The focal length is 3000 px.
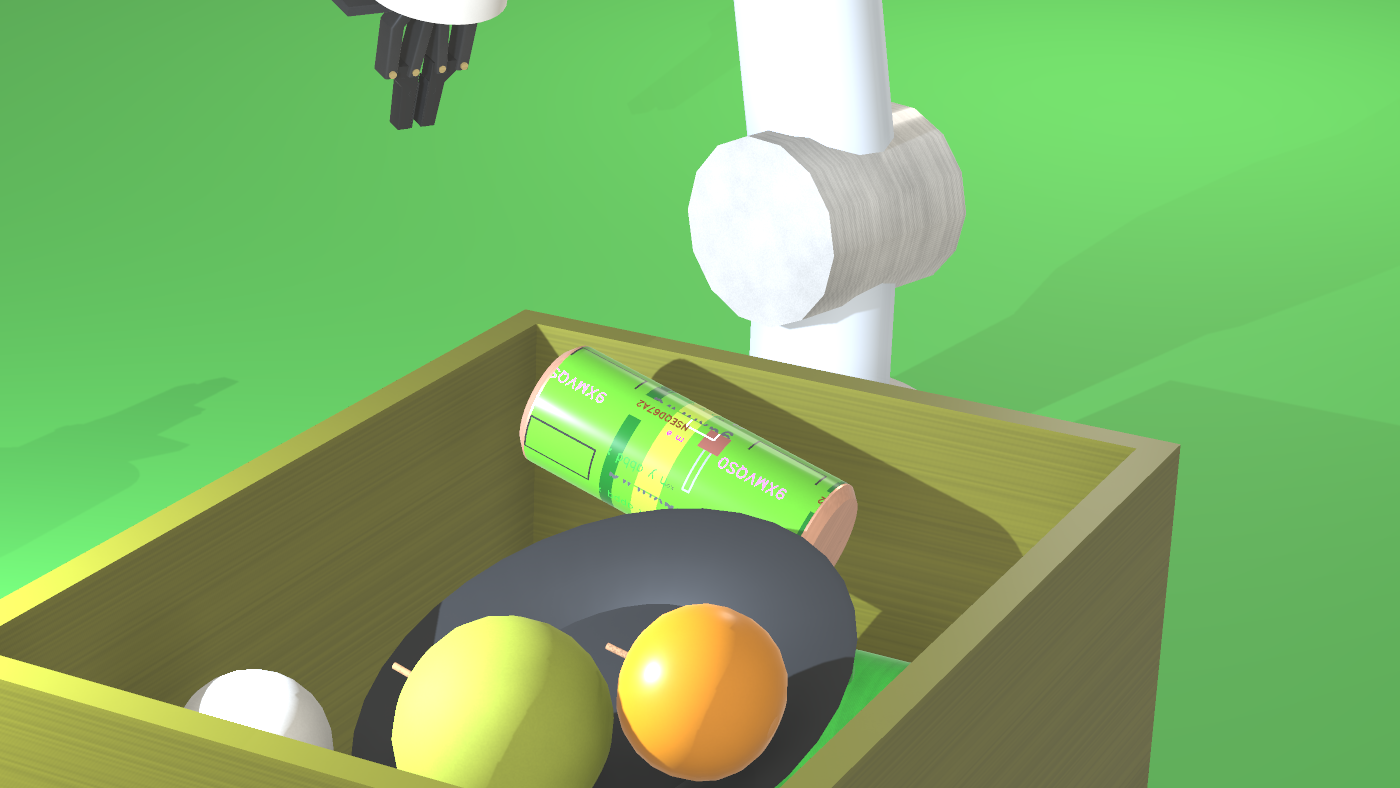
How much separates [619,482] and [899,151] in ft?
1.287

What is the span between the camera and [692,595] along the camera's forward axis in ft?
3.715

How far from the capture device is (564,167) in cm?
210.8

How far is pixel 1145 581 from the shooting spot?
46.41 inches

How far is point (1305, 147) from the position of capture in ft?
7.284

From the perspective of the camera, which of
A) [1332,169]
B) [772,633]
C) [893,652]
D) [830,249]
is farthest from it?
[1332,169]

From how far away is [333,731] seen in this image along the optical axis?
1.206m

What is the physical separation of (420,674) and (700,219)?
0.558 m

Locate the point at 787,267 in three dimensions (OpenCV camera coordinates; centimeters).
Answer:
(4.4, -6.4, 150.9)

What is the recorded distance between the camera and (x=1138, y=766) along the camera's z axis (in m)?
1.222

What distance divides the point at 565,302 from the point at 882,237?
0.371 metres

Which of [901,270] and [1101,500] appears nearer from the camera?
[1101,500]

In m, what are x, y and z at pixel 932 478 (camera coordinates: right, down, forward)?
(0.095, 0.035, 1.227)

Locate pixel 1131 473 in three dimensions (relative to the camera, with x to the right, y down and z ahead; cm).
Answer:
(16.6, 3.1, 115.6)

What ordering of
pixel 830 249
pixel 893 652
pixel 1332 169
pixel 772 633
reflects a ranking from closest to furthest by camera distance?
1. pixel 772 633
2. pixel 893 652
3. pixel 830 249
4. pixel 1332 169

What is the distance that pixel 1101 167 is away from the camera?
2.153m

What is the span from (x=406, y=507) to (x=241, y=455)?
15.24 inches

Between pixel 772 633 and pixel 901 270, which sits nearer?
pixel 772 633

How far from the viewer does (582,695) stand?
3.350 feet

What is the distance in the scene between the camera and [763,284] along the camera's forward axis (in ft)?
4.997

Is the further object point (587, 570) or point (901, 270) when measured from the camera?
point (901, 270)

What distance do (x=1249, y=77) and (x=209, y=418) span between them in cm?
108.0

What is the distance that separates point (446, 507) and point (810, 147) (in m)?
0.341
